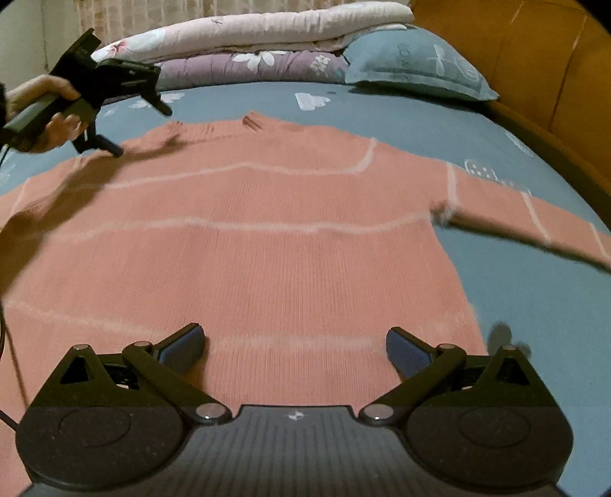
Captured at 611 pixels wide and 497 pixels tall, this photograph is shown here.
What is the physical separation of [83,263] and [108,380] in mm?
165

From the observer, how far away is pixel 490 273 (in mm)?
186

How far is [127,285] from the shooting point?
0.164 m

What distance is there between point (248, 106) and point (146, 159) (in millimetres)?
257

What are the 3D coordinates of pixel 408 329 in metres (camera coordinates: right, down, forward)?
(0.063, 0.037, 0.147)

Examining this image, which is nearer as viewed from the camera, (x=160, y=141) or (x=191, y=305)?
(x=191, y=305)

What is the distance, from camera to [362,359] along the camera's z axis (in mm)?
137

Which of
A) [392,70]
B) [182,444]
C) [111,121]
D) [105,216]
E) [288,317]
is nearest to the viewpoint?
[182,444]

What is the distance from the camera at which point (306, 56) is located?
642 millimetres

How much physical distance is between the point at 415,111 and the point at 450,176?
1.062ft

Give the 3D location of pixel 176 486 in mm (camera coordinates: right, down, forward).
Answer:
(-20, 38, 34)

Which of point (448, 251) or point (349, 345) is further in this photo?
point (448, 251)

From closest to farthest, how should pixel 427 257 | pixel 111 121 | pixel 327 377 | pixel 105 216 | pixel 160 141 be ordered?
1. pixel 327 377
2. pixel 427 257
3. pixel 105 216
4. pixel 160 141
5. pixel 111 121

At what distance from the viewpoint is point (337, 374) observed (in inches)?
5.17

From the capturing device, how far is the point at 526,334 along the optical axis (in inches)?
5.73

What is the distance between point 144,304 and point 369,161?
26.2cm

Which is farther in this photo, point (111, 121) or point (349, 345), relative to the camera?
point (111, 121)

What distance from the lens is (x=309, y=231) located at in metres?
0.202

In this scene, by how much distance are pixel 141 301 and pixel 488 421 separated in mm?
177

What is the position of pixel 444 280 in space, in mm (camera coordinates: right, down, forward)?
(98, 11, 168)

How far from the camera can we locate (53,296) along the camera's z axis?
15.3 centimetres

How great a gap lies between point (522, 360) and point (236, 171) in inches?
10.45

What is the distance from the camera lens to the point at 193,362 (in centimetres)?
12.6
